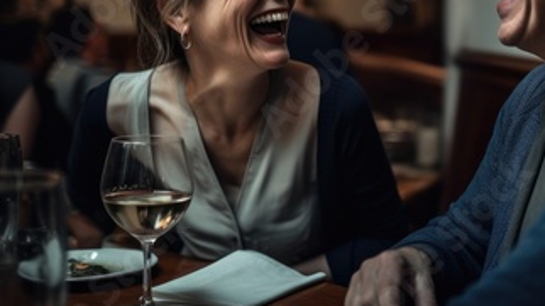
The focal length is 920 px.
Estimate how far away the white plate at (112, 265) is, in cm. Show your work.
Endpoints: (68, 265), (157, 261)
Actual size ≈ 16.0 cm
Apparent size = sqrt((157 - 68)^2 + (265 - 261)^2) = 89 px
Depth = focal length * actual size / apparent size = 920 * 16.0 / 89 = 165.4 cm
